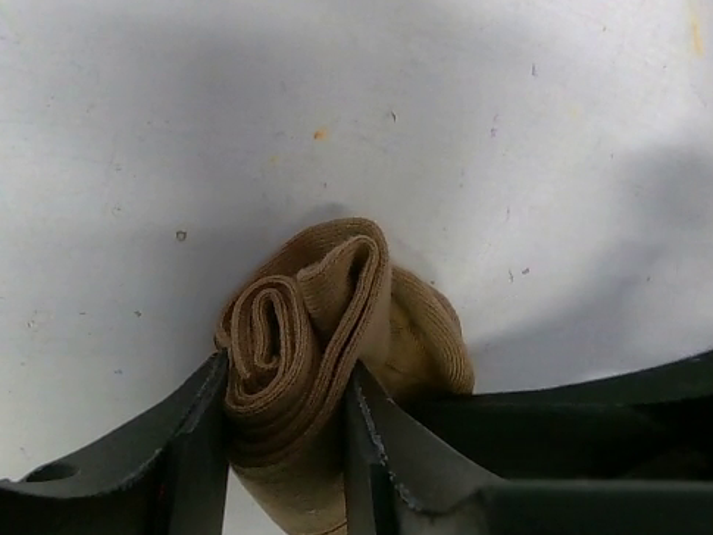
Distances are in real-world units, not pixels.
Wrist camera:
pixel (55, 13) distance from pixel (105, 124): 0.9 inches
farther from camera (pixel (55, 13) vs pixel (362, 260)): Pixel (362, 260)
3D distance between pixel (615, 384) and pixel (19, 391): 6.3 inches
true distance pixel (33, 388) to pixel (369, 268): 3.5 inches
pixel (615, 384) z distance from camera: 6.6 inches
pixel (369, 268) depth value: 5.5 inches
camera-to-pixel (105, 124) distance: 4.8 inches
